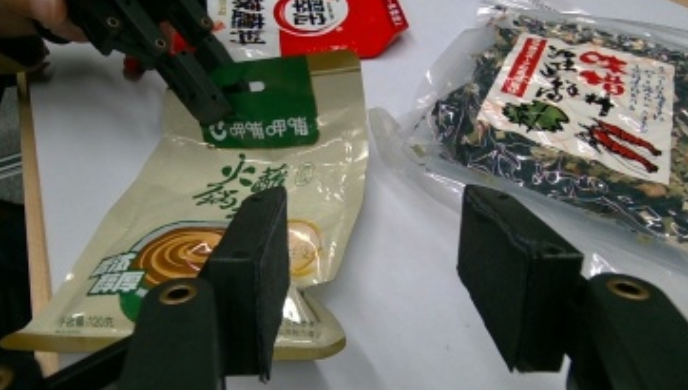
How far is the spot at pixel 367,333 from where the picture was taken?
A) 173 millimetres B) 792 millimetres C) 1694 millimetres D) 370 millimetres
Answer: A)
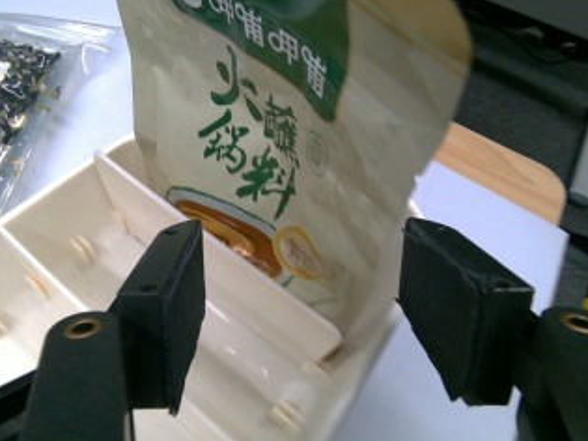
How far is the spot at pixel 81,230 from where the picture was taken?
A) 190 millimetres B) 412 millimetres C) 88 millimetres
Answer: A)
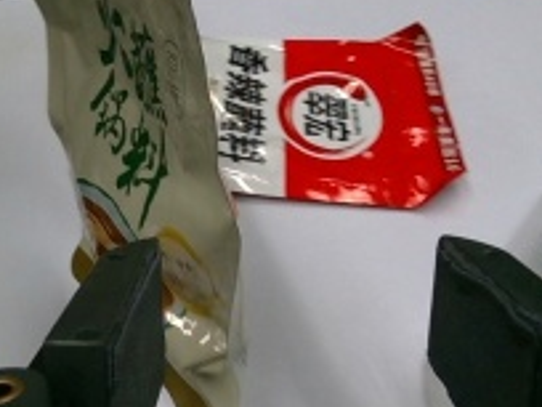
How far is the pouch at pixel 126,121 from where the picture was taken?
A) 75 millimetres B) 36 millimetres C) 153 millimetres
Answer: C)
